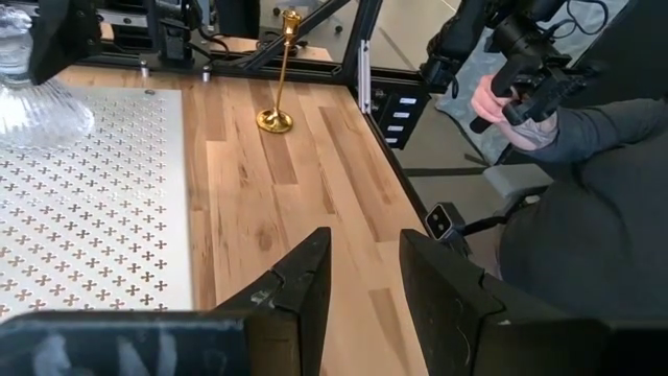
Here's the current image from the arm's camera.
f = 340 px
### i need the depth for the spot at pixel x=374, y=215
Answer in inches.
The spot at pixel x=374, y=215 sits about 21.0 in away.

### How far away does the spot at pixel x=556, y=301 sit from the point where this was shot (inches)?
Around 25.5 in.

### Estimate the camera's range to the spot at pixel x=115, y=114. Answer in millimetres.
317 mm.

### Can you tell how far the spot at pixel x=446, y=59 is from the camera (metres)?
About 0.866 m.

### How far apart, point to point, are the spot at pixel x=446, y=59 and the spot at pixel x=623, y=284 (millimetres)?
approx 616 mm

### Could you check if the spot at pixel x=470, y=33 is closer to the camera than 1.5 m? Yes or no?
yes

